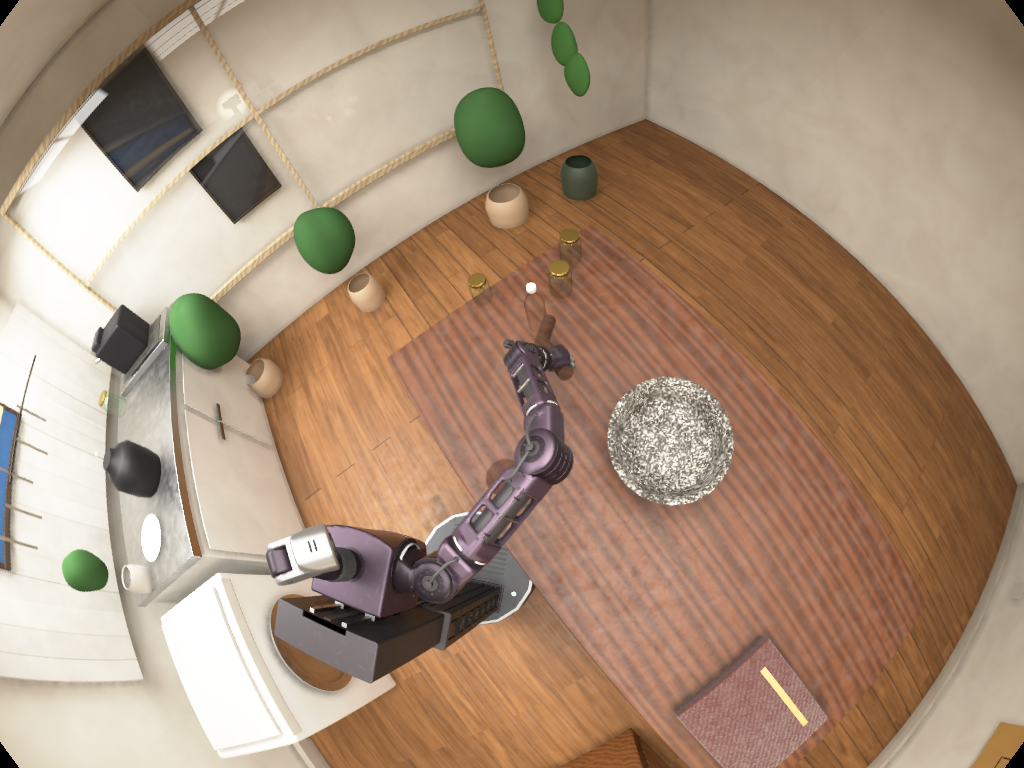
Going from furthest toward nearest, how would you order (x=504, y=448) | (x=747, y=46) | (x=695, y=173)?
(x=695, y=173) → (x=747, y=46) → (x=504, y=448)

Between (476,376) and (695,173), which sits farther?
(695,173)

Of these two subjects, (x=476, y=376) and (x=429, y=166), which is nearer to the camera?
(x=476, y=376)

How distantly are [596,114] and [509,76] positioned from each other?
1.059 metres

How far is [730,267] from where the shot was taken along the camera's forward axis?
216.7 cm

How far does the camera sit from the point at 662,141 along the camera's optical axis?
9.390ft

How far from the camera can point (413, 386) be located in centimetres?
128.4

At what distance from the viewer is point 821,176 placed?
1.895 metres

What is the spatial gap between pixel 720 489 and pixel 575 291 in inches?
33.09

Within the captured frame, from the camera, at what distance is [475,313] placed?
4.486 ft

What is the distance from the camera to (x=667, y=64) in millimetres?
2331

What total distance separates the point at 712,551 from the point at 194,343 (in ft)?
8.443

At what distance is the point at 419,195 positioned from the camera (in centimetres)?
252.4

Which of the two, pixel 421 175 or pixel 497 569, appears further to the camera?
pixel 421 175

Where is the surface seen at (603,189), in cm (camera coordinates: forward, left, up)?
(264.5, -72.3, 153.7)

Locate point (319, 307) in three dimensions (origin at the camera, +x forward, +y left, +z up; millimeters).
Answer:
(2627, 1497, 595)

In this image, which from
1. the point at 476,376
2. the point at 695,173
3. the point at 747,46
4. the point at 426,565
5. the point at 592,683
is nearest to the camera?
the point at 426,565

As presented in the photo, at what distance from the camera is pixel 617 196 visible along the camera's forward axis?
258.9 cm

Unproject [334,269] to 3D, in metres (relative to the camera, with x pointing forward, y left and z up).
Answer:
(2.002, 1.057, 0.682)

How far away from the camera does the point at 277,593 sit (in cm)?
126.0

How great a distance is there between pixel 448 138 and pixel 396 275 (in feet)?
3.503

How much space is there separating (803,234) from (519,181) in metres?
2.395

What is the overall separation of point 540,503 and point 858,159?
10.174 ft
